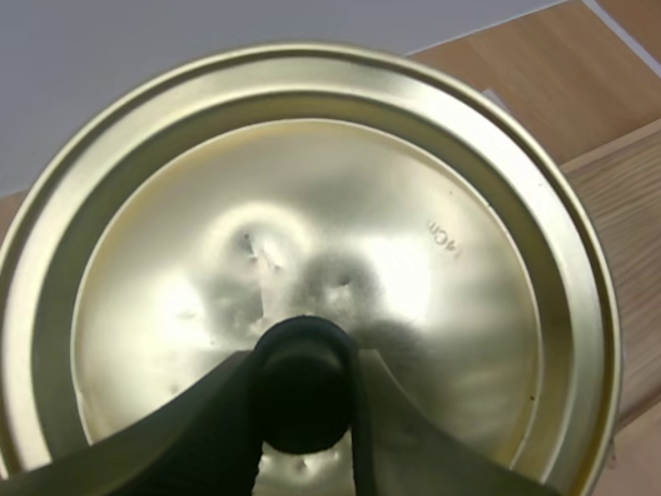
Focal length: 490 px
1. Range to pixel (x=242, y=155)?
Estimated at 6.5 in.
2. Give me the difference in range between pixel (x=317, y=24) and pixel (x=233, y=55), the first being farther.
Just about 6.3 in.
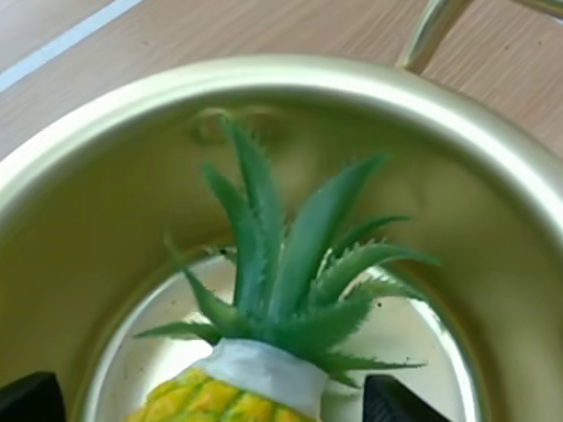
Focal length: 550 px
3. Range to pixel (x=535, y=43)?
Estimated at 9.5 in.
4. Give me the difference in range between pixel (x=206, y=7) and pixel (x=395, y=322), the first being farther.
Just about 4.2 in.
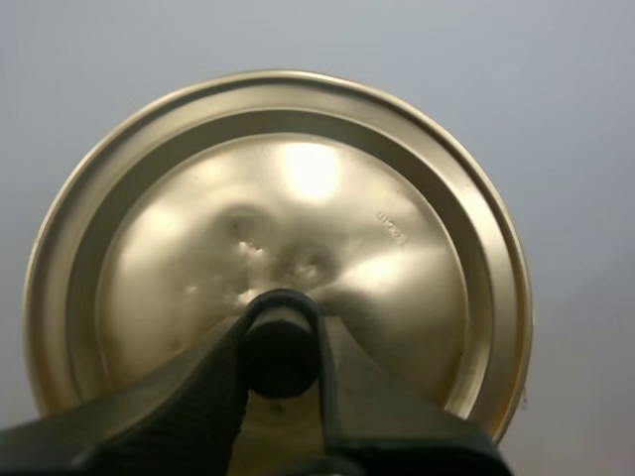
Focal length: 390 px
5. Range to pixel (x=37, y=89)?
Estimated at 12.9 in.
6. Give me the difference in range between pixel (x=540, y=369) and pixel (x=533, y=110), the first being farther.
Just about 4.4 in.
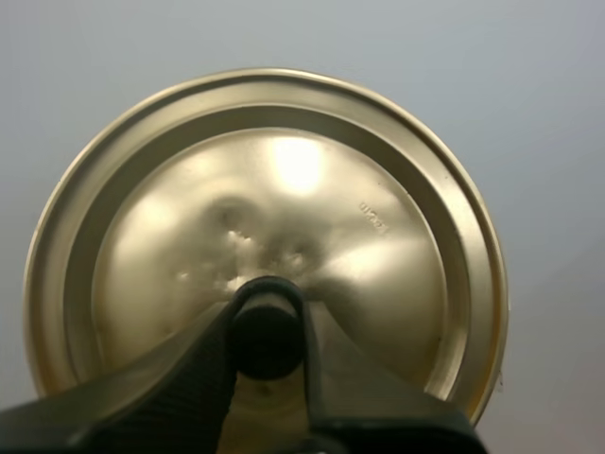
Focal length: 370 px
7. Range to pixel (x=488, y=97)?
Estimated at 14.0 in.
